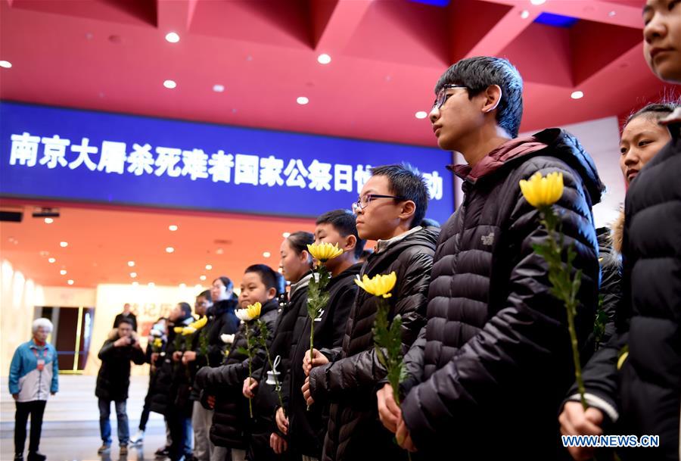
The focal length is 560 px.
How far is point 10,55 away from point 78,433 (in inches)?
196

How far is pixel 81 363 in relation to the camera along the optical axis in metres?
20.2

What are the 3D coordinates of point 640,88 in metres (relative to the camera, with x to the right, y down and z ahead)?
(2.96, -1.40, 5.54)

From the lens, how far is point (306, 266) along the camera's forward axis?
3463mm

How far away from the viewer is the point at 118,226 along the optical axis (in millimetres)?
8750

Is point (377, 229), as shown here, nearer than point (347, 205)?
Yes

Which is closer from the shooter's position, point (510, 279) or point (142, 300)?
point (510, 279)

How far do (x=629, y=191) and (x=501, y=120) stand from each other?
58cm

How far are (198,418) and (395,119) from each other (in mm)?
3782

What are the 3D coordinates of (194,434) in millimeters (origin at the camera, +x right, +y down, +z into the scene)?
(-1313, 1841, 5059)

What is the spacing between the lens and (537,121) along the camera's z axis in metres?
6.42

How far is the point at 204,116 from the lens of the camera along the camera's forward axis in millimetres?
6328

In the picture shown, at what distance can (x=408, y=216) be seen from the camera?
7.66 feet

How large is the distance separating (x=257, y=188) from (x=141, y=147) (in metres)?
1.27

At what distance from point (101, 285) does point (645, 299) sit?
65.1ft

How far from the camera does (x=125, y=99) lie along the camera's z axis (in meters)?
5.96

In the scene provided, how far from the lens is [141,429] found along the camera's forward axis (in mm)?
7082

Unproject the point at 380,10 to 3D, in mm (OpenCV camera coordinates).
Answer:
(373, -2060, 5270)

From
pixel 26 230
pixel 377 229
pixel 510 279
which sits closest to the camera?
pixel 510 279

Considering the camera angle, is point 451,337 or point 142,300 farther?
point 142,300

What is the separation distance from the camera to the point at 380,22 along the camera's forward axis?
525cm

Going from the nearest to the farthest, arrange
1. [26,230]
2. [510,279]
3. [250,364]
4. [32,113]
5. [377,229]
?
[510,279] < [377,229] < [250,364] < [32,113] < [26,230]

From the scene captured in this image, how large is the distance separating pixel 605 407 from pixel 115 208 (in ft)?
18.3
